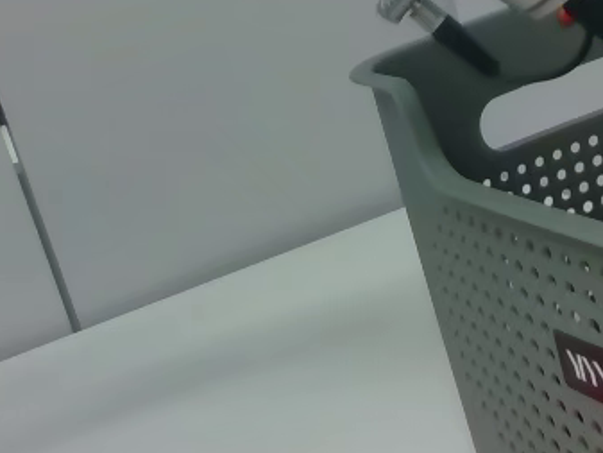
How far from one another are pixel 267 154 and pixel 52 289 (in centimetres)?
20.8

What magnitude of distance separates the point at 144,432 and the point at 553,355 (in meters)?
0.330

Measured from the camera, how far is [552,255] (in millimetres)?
363

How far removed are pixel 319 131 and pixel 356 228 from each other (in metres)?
0.086

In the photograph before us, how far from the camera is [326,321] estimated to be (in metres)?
0.734

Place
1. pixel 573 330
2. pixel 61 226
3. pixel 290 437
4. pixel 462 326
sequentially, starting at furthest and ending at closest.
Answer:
pixel 61 226, pixel 290 437, pixel 462 326, pixel 573 330

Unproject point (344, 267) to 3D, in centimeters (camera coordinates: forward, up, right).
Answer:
(81.8, -3.1, 3.2)

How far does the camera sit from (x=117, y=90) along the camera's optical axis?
84.3cm

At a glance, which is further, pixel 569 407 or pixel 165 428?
pixel 165 428

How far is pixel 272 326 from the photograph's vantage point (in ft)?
2.464

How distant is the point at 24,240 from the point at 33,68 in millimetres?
138

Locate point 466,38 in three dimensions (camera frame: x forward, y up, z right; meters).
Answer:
(0.503, 0.086, 0.075)

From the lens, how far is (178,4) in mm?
841

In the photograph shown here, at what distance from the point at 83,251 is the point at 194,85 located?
0.162 m

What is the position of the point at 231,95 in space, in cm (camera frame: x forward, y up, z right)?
(87.3, 10.6, -5.6)

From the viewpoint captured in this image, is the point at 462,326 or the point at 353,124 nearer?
the point at 462,326

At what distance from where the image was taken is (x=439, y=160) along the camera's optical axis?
1.383ft

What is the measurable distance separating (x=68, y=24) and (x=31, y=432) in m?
0.314

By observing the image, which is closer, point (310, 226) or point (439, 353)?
point (439, 353)

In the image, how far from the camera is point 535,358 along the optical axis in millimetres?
406

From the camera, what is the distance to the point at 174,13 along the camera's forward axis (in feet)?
2.761

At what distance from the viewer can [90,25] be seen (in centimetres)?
82.4

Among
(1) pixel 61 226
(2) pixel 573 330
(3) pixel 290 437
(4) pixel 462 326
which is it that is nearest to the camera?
(2) pixel 573 330
